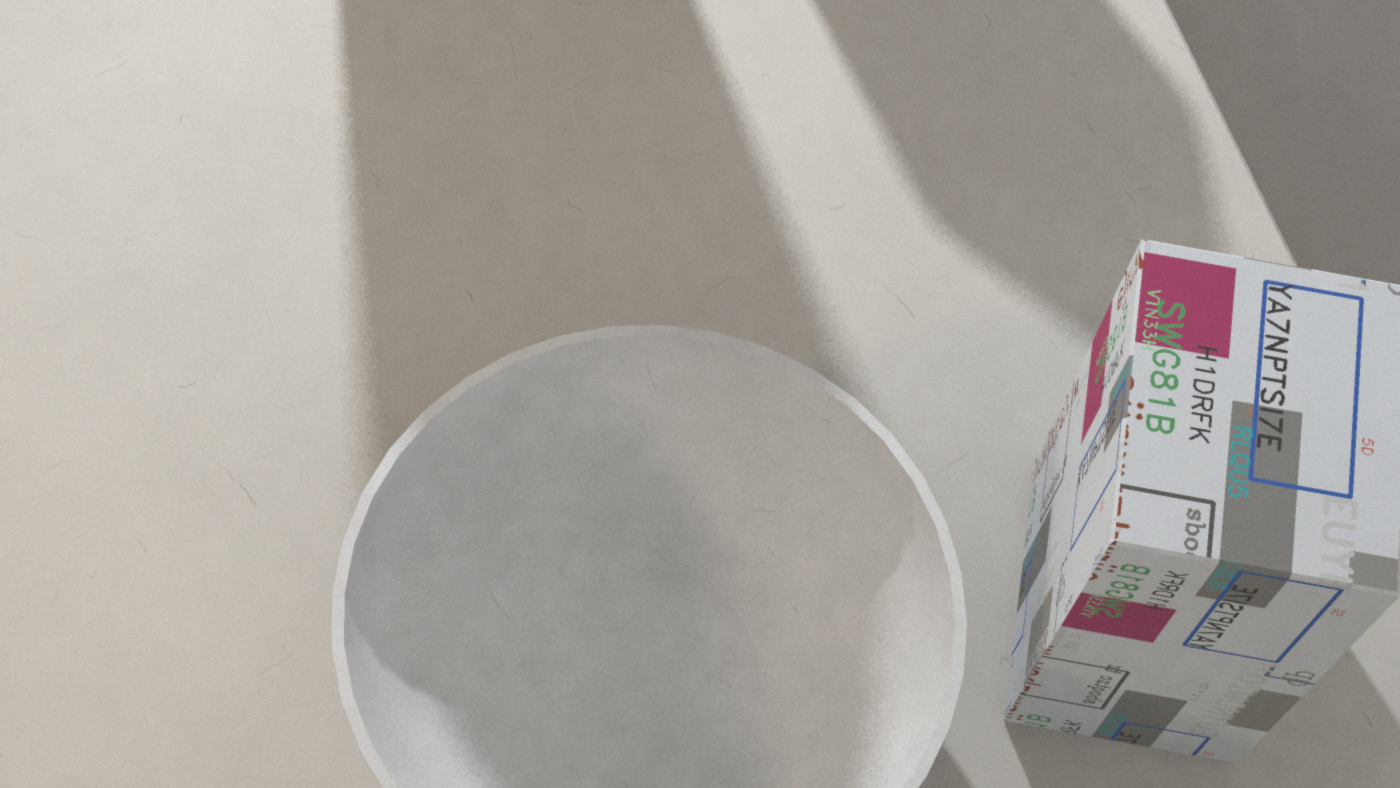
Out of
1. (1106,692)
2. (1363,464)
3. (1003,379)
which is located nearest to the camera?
(1363,464)

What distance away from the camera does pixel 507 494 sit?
2.062ft

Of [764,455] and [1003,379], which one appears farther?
[1003,379]

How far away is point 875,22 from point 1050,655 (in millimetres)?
236

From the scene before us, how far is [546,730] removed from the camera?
0.619m

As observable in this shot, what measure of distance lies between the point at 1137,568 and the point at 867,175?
0.216 metres

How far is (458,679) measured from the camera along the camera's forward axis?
0.616 metres

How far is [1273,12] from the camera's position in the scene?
4.193 feet

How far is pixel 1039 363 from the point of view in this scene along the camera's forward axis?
679 millimetres

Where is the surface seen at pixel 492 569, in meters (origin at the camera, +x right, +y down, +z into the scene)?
(-0.057, 0.048, 0.629)

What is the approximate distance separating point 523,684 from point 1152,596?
0.591 ft

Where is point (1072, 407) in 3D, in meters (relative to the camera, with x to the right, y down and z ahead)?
(0.098, 0.004, 0.608)

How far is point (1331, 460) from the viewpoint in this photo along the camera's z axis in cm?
52.1

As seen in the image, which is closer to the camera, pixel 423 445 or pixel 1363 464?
pixel 1363 464

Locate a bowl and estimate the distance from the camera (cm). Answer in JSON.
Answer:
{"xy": [648, 579], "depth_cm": 63.9}

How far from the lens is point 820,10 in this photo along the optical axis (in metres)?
0.726

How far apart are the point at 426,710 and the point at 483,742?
1.9cm

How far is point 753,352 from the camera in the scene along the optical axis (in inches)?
23.96
